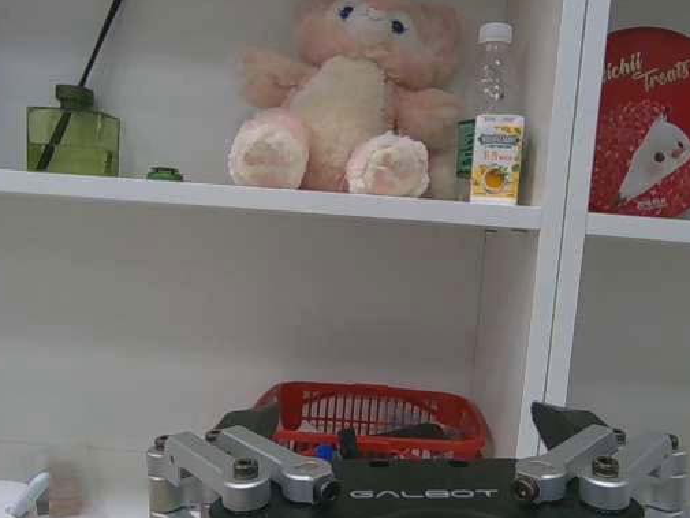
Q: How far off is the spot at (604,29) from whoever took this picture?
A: About 39.6 centimeters.
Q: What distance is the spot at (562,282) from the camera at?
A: About 43.5 centimeters.
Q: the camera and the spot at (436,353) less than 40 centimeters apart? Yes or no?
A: No.
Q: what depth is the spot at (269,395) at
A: About 65.4 centimeters.
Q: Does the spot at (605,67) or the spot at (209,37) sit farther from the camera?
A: The spot at (209,37).
